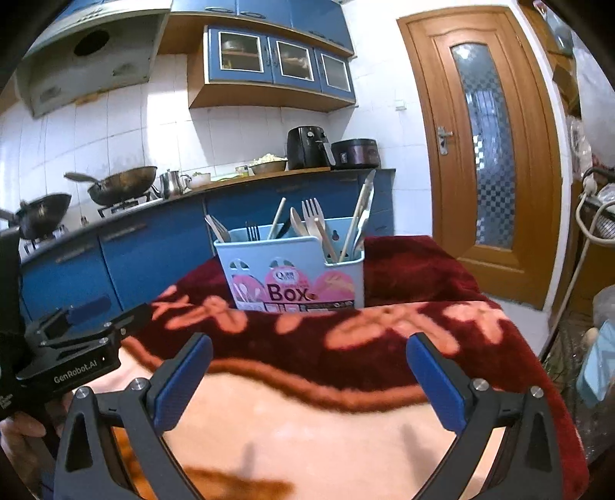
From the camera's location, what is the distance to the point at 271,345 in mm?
243

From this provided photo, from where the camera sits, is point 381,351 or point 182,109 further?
point 182,109

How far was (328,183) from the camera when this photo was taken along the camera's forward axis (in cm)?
108.0

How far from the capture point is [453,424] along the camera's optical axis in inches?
2.22

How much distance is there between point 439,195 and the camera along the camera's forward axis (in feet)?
4.127

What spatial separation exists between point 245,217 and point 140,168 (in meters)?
0.456

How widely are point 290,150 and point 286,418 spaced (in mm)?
1364

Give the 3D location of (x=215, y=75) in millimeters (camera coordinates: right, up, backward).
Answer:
(-427, 879, -752)

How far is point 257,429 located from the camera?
5.72 inches

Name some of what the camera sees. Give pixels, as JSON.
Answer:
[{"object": "wooden fork", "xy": [313, 215]}]

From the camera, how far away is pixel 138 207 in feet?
1.867

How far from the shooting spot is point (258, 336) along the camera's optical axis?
10.20 inches

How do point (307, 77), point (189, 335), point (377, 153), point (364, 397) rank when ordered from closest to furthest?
point (364, 397), point (189, 335), point (307, 77), point (377, 153)

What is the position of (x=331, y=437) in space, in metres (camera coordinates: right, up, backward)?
(0.016, -0.119, -0.133)

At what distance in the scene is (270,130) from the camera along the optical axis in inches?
52.91

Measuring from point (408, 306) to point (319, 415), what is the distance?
170 millimetres

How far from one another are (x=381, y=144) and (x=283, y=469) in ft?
5.624

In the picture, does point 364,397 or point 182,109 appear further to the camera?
point 182,109
